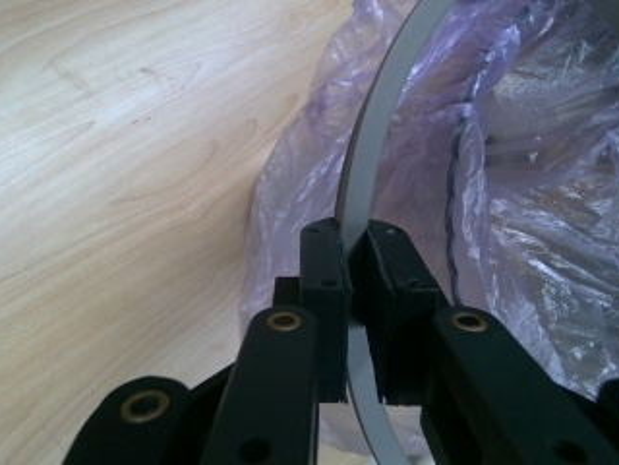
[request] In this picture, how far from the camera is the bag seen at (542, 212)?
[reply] 238 millimetres.
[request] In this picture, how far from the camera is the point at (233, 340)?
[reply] 369 millimetres.
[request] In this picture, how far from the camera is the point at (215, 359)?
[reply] 362 millimetres.
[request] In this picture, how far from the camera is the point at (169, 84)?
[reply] 343 millimetres.
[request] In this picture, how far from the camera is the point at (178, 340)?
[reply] 348 millimetres.
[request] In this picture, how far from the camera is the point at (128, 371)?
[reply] 330 millimetres.
